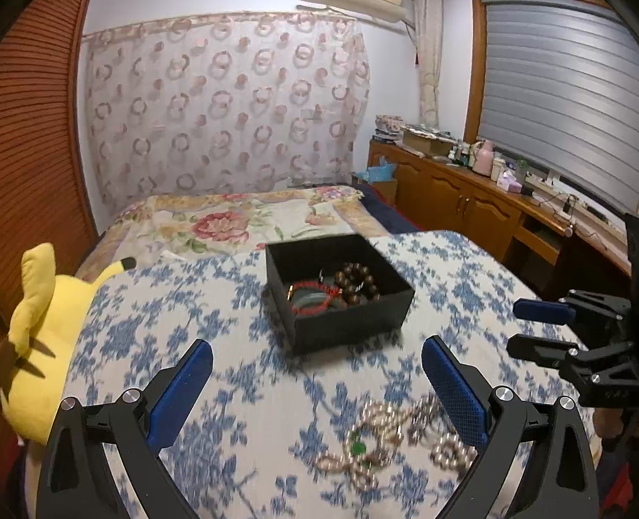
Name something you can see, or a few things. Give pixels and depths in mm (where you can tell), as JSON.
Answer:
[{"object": "dark wooden bead bracelet", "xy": [356, 281]}, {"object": "yellow plush toy", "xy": [38, 339]}, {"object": "flowered bedspread", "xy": [242, 224], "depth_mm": 1089}, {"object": "black open box", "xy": [362, 319], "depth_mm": 242}, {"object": "green stone", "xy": [358, 448], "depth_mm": 164}, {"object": "red bead bracelet", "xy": [313, 290]}]

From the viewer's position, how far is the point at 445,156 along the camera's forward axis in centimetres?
164.0

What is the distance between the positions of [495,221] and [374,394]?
4.557ft

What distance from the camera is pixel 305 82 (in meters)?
1.715

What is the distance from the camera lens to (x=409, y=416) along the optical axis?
0.621ft

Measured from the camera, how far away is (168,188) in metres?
1.767

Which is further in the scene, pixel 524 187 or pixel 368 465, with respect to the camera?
pixel 524 187

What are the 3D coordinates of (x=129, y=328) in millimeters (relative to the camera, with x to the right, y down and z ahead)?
(-225, 79, 240)

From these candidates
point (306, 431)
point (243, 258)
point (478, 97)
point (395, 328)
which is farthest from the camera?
point (478, 97)

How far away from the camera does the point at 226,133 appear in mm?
1735

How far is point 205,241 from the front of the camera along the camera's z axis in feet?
3.094

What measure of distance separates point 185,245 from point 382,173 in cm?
153.9

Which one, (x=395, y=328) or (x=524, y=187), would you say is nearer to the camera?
(x=395, y=328)

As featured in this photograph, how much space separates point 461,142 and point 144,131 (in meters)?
2.402

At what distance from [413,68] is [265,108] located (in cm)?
146.3

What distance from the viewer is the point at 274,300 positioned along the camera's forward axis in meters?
0.301

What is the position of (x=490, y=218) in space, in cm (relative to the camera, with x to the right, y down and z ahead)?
(95.6, -23.4, 122.5)

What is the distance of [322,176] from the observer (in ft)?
7.207
